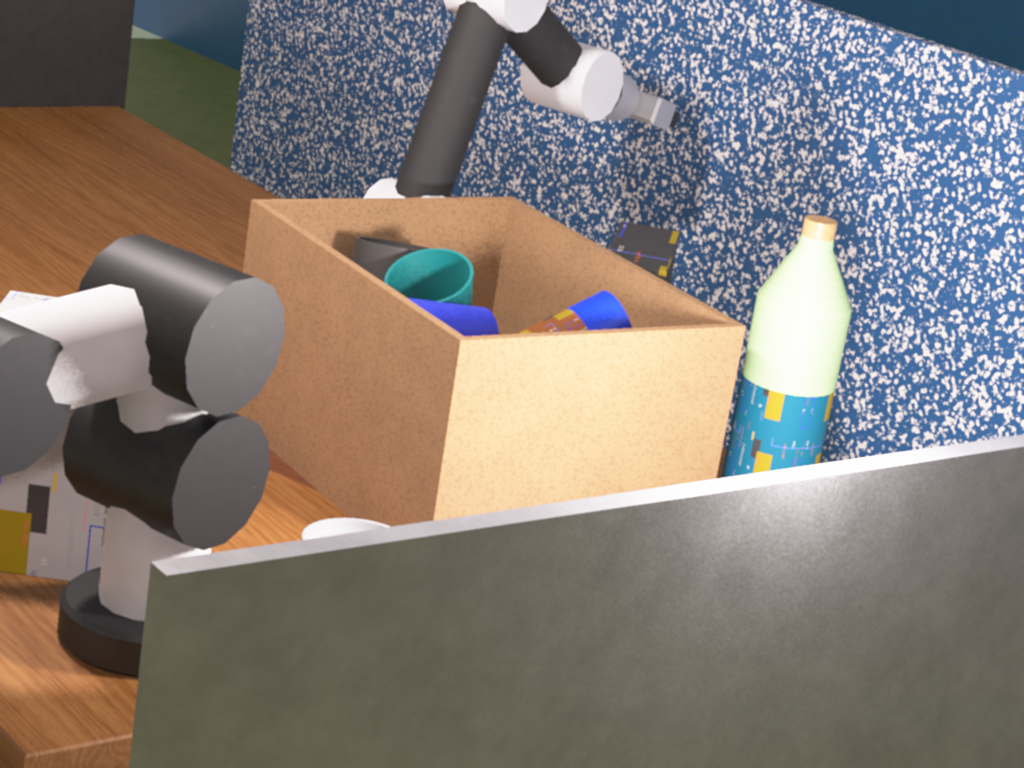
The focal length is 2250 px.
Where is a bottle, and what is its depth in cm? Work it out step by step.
Pixel: (791, 359)
Endpoints: (748, 342), (840, 361)
Span in pixels = √((840 − 748)² + (361 − 342)²) = 94 px
True span ≈ 8.5 cm
Depth = focal length × true span ÷ span in pixels = 2250 × 8.5 ÷ 94 = 203.5 cm
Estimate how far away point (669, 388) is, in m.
2.00
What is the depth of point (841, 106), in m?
2.49
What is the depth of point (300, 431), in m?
2.11
